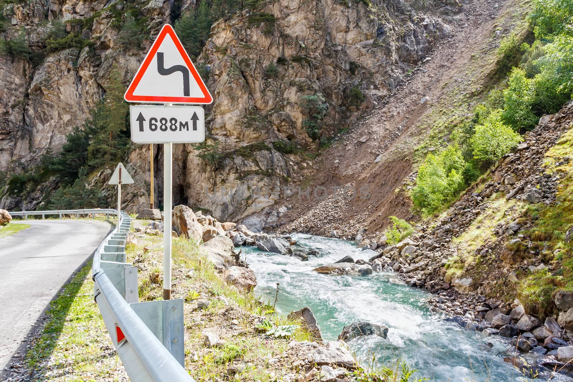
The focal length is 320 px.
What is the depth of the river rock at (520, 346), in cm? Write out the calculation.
Opposite edges: (512, 345), (530, 345)
Physical size ≈ 35.1 cm
Size in pixels = 530 - 512 = 18 px
Distance from the camera = focal length * physical size / size in pixels = 320 * 35.1 / 18 = 624.0 cm
